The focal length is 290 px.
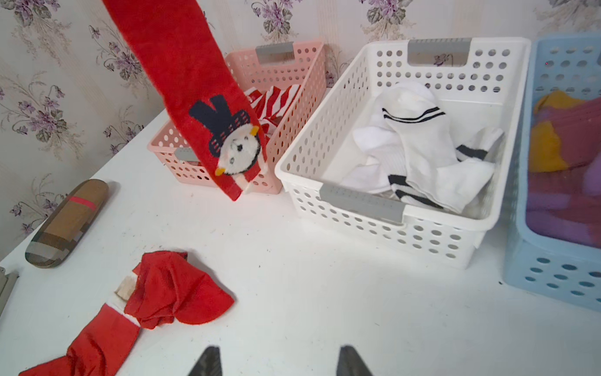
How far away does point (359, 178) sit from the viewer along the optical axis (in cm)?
36.6

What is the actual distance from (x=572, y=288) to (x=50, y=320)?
56.5 cm

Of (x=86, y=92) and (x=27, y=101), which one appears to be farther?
(x=86, y=92)

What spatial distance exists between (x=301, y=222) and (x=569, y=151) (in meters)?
0.291

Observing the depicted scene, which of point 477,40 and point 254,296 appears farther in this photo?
point 477,40

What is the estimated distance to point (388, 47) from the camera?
0.468 metres

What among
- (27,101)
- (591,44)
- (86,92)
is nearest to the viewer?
(591,44)

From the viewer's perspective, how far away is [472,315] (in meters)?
0.274

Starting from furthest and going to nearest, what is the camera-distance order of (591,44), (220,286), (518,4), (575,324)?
(518,4) > (591,44) > (220,286) > (575,324)

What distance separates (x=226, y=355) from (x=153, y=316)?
0.096 metres

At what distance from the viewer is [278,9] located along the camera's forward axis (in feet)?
1.859

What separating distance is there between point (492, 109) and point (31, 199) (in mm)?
821

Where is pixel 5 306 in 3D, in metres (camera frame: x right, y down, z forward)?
(-0.436, 0.162, 0.387)

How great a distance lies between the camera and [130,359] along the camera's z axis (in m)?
0.305

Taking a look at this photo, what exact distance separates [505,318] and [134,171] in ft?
1.933

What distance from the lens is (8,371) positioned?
322mm

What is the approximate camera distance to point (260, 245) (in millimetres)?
370

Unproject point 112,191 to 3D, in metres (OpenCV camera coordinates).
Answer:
(-0.355, 0.006, 0.519)

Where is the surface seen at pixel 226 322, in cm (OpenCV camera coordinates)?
(-8.2, 13.8, 31.2)

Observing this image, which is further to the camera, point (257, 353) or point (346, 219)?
point (346, 219)

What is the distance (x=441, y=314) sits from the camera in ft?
0.915

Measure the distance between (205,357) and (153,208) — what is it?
0.436 m

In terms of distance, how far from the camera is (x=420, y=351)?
0.862 ft
